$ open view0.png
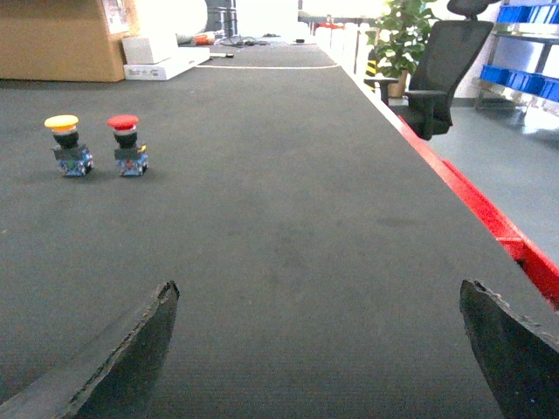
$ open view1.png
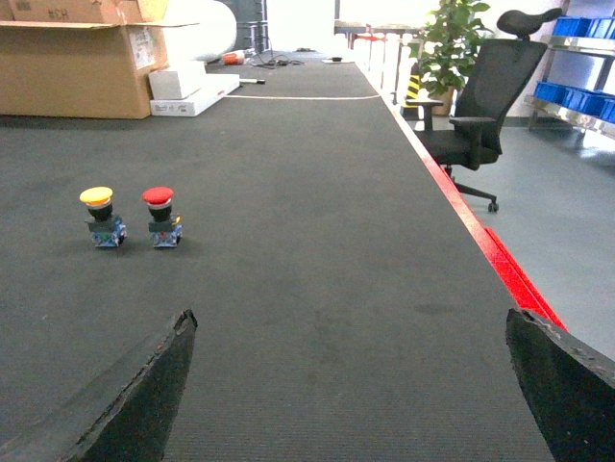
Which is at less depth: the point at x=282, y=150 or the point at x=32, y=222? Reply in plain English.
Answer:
The point at x=32, y=222, it seems.
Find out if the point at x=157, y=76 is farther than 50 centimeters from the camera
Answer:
yes
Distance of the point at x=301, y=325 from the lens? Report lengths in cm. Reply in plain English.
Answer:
The camera is 40.9 centimeters from the point at x=301, y=325.
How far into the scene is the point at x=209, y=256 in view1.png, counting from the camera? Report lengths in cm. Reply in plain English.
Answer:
51.8 centimeters or so.
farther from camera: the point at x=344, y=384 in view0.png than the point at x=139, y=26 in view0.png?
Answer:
no
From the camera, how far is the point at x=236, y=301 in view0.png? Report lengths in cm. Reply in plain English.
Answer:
29.5 centimeters, roughly.
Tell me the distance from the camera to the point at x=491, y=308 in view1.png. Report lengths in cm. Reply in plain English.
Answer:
43.8 centimeters from the camera.
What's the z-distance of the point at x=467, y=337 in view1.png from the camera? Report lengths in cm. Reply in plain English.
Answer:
It's roughly 39.8 centimeters from the lens.
